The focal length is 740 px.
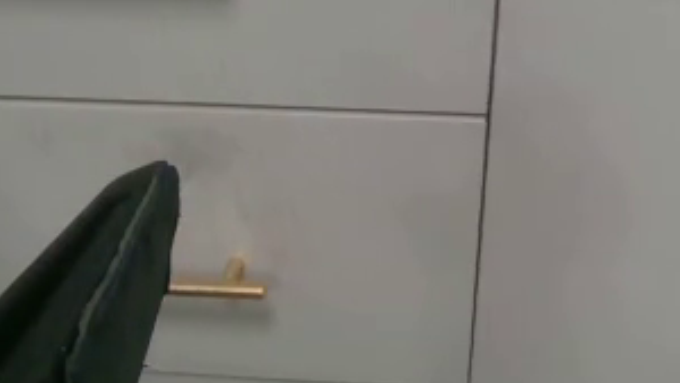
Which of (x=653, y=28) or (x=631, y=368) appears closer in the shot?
(x=653, y=28)

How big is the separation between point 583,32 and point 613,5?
0.019m

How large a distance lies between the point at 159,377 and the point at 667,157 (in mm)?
382

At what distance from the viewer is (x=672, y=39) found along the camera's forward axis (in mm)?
350

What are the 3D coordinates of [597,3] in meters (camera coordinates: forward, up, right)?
(0.345, 0.090, 0.124)

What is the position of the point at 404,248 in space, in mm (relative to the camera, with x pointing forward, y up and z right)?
(448, -35, 40)

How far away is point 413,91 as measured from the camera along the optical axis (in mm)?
386

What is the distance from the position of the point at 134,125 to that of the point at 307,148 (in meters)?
0.096

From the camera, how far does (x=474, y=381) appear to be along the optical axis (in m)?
0.510

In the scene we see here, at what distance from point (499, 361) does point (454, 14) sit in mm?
250

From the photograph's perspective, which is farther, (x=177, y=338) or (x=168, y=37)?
(x=177, y=338)

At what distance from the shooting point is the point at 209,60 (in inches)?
15.52

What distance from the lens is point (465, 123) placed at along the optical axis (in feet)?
1.290

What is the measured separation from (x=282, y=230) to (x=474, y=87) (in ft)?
0.491

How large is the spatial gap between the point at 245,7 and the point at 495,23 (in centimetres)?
12.4

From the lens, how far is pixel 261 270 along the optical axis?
0.475 metres

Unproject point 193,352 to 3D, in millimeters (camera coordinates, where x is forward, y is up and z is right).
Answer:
(528, -114, -101)

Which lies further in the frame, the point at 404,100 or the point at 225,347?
the point at 225,347

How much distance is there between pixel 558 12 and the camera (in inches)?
13.80

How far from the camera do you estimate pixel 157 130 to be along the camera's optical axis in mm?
423

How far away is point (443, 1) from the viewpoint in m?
0.355
